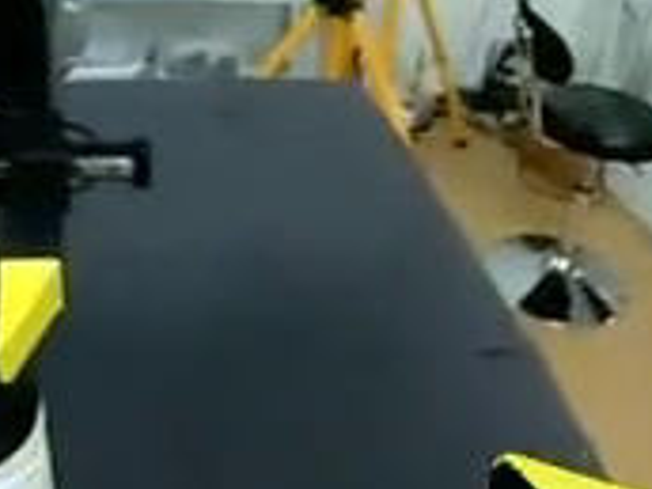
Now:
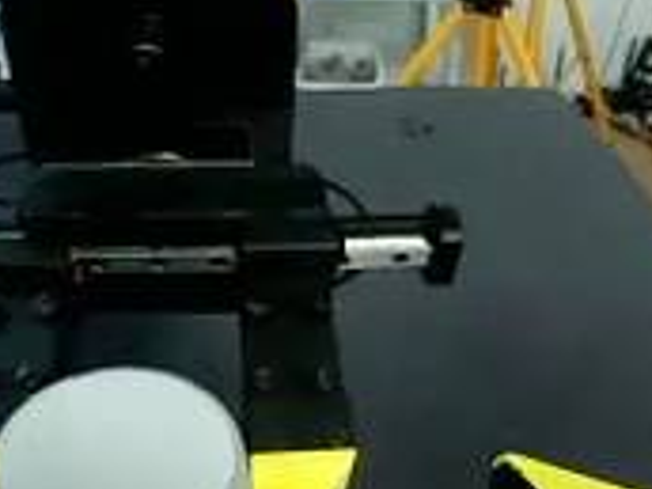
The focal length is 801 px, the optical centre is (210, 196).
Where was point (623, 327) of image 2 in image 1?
[370, 266]
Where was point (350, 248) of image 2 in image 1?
[79, 160]
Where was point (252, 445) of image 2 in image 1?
[0, 253]
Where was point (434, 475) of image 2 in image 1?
[195, 363]
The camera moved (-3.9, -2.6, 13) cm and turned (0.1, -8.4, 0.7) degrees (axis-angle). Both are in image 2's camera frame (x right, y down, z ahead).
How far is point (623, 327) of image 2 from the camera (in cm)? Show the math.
In image 1: (370, 266)
Lens distortion: too large to triangulate
Depth ≈ 40.4 cm
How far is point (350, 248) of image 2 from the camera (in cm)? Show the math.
In image 1: (79, 160)
Lens distortion: small
With the camera's turn undone = (79, 160) rotated by (-0.1, 8.4, -0.7) degrees = (197, 163)
Disparity in x = 197 − 350 = -153 px
Pixels from centre = 197 − 210 = -13 px
Depth = (focal length × move right − pixels from centre × move ahead) / disparity = (801 × (-3.9) − (-13) × 13) / (-153) = (-3123.9 − (-169)) / (-153) = -2954.9 / (-153) = 19.3 cm
